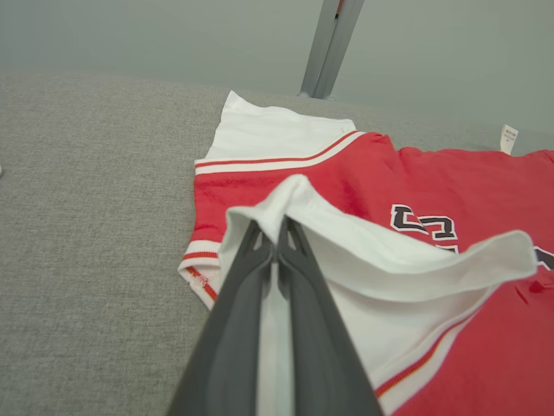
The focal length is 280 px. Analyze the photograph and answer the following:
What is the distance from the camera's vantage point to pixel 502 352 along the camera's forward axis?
15.8cm

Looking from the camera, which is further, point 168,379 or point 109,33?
point 109,33

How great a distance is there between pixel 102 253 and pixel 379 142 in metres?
0.227

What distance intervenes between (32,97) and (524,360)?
1.371ft

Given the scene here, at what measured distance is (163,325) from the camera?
5.39 inches

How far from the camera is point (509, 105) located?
0.725 meters

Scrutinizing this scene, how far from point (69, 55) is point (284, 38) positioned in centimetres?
43.7

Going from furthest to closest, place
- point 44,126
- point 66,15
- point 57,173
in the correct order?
point 66,15, point 44,126, point 57,173

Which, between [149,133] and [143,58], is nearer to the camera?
[149,133]

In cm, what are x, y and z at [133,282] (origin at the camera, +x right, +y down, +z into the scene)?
(-7.6, 3.9, 14.6)

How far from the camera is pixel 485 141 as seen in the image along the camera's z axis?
14.23 inches

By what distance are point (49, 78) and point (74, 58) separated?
1.179 feet

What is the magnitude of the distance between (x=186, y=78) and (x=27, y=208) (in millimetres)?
514

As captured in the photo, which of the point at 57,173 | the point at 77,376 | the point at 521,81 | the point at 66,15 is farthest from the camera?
the point at 521,81

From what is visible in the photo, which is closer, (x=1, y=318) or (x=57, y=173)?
(x=1, y=318)

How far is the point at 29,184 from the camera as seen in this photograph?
172 mm

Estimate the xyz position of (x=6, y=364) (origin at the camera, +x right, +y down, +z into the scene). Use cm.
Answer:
(-11.8, 6.8, 11.3)

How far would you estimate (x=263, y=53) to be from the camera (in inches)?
22.52

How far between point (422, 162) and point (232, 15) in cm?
46.3

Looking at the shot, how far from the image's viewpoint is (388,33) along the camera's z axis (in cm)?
56.9

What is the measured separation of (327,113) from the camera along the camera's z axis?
32.9cm

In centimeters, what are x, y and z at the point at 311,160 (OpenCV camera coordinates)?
(2.9, -4.0, 23.5)

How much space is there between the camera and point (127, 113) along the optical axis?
0.802 feet
